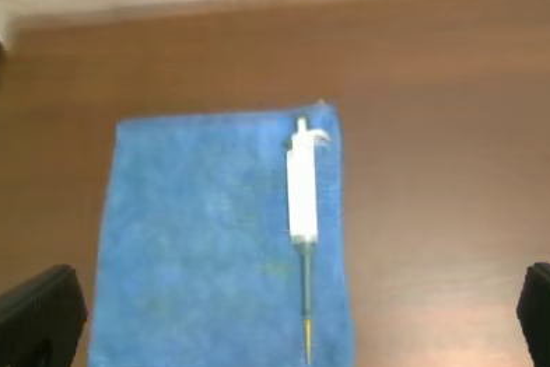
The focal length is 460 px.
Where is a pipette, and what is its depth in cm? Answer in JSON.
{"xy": [302, 222], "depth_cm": 50.1}
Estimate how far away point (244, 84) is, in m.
0.594
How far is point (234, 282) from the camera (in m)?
0.504
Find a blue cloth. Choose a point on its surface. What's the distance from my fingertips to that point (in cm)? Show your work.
Where the fingertips would meet: pixel (290, 293), depth: about 9.6 cm
Blue cloth: pixel (189, 236), depth: about 52.7 cm
Ahead = object depth - fingertip depth = 52.7 - 9.6 = 43.1 cm
Right of the fingertips: about -11.6 cm
Down from the fingertips: about 9.3 cm
Straight-line distance = sqrt(ahead^2 + right^2 + down^2) = sqrt(43.1^2 + (-11.6)^2 + 9.3^2) = 45.6 cm
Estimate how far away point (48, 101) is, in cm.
61.1
